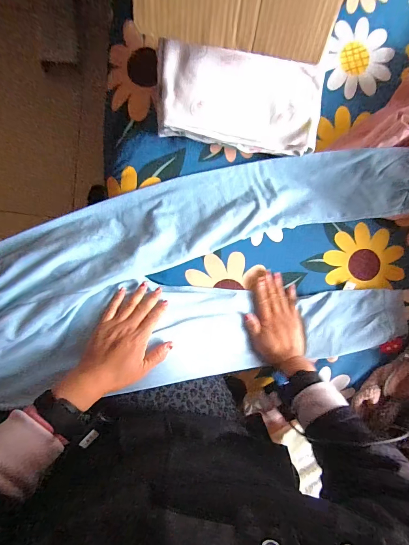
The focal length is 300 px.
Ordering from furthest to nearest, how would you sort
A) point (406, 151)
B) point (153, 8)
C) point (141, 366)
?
point (153, 8) > point (406, 151) > point (141, 366)

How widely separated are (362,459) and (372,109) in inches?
22.63

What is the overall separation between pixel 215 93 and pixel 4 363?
1.675 ft

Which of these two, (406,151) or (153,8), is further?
(153,8)

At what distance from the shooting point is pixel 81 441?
36.2 cm

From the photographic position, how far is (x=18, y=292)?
1.495 feet

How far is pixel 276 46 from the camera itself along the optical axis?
22.65 inches

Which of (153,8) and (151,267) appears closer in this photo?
(151,267)

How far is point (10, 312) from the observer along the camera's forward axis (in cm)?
43.8

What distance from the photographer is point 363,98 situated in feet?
1.838

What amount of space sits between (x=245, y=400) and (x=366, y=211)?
0.404 meters

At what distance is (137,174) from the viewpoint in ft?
1.783

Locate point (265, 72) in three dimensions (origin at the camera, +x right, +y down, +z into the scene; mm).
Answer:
(96, -307, 502)

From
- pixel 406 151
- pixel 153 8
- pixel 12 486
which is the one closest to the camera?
pixel 12 486

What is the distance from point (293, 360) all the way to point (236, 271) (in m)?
0.186

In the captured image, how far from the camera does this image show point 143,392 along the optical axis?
415 millimetres

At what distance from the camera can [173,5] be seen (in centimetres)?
55.0

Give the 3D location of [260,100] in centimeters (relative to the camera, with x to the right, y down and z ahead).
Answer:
(9.0, -26.7, 50.2)

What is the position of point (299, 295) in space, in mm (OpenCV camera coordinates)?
(173, 44, 540)

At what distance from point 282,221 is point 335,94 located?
0.240 metres

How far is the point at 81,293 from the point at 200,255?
19.9 cm

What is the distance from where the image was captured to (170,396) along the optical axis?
1.387ft
